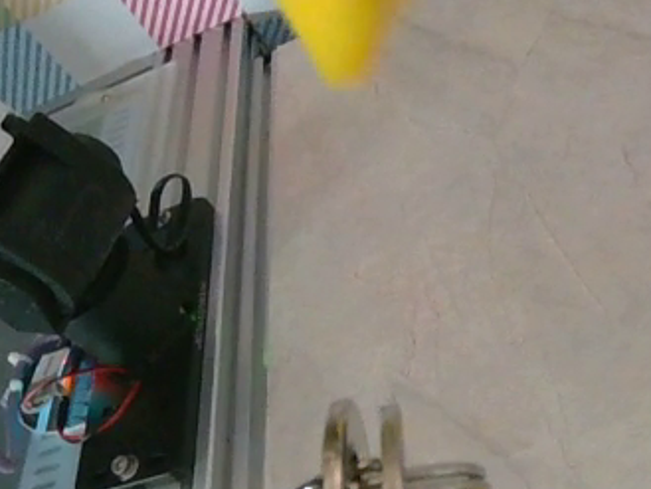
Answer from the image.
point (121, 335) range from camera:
42 cm
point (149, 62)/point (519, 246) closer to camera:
Point (519, 246)
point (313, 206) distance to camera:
48 cm
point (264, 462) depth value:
39 cm
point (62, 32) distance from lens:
68 cm
